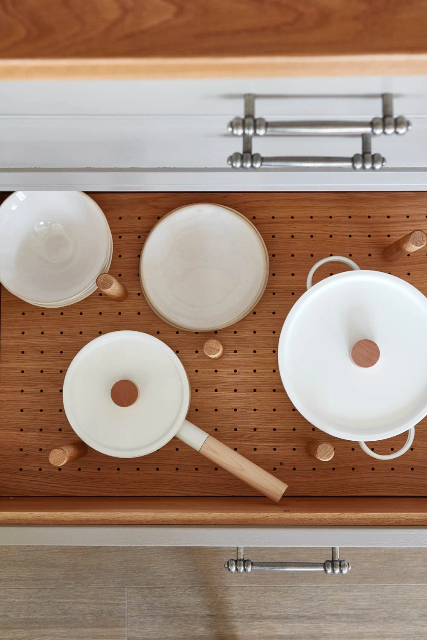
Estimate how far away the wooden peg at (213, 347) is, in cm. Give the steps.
Opposite edges: (203, 349), (223, 349)
Real size: about 3.4 cm
Size in pixels = 223 - 203 = 20 px
Focal length: about 440 px
Distance from the camera = focal length * real size / size in pixels = 440 * 3.4 / 20 = 74.8 cm
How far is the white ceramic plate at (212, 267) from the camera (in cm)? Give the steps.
Opposite edges: (139, 267), (268, 267)
Real size: about 25.0 cm
Size in pixels = 268 - 139 = 129 px
Distance from the camera = focal length * real size / size in pixels = 440 * 25.0 / 129 = 85.3 cm
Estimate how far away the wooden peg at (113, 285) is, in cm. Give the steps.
Opposite edges: (98, 276), (125, 299)
Real size: about 6.1 cm
Size in pixels = sqrt((125 - 98)^2 + (299 - 276)^2) = 35 px
Distance from the camera = focal length * real size / size in pixels = 440 * 6.1 / 35 = 76.7 cm
